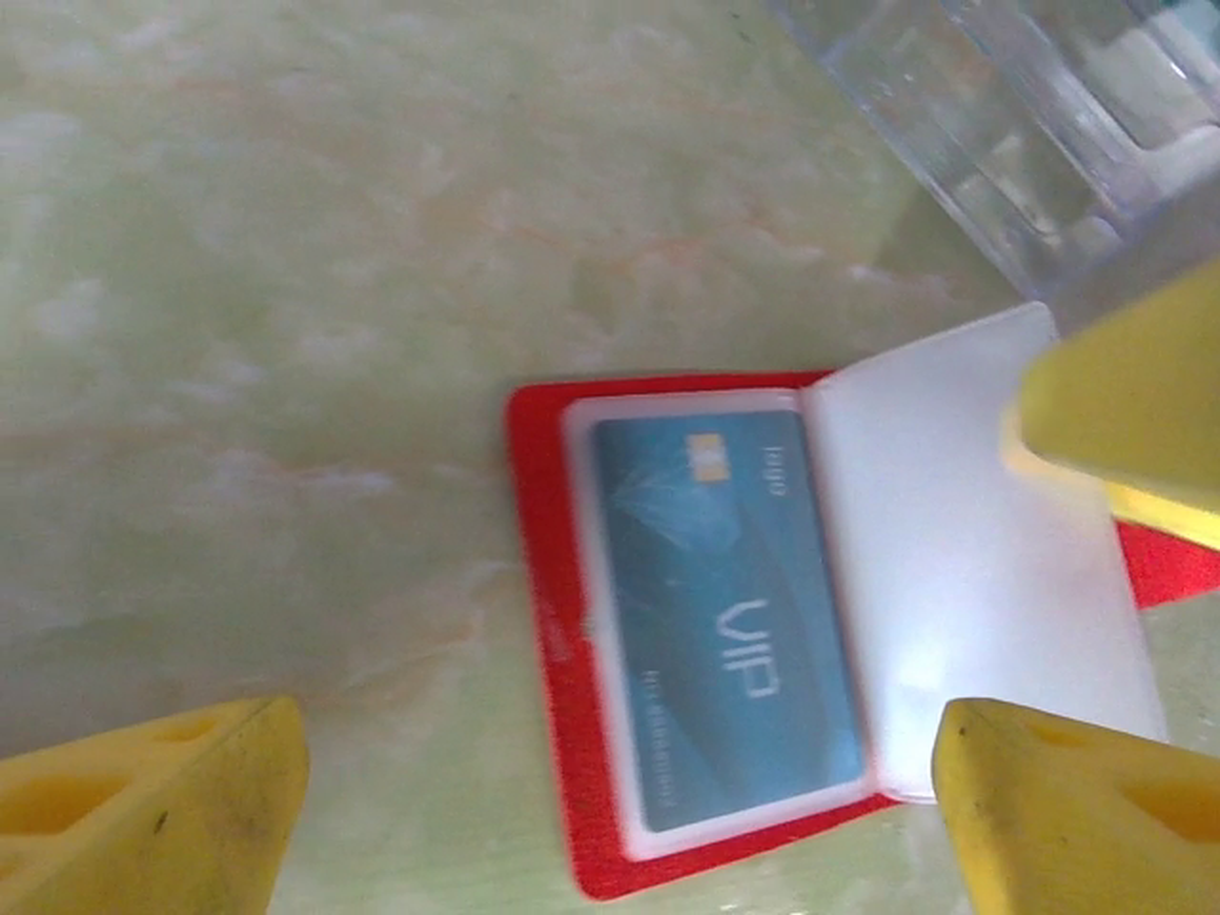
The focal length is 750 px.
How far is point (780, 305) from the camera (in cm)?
20.2
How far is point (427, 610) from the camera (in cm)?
15.5
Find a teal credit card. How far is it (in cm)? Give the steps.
Location: (727, 685)
Edge pixels: (684, 401), (751, 827)
Apparent size = √((751 − 684)² + (827 − 401)²) = 431 px
True size ≈ 9.5 cm
Distance = focal length × true size / apparent size = 750 × 9.5 / 431 = 16.5 cm
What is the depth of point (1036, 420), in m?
0.11
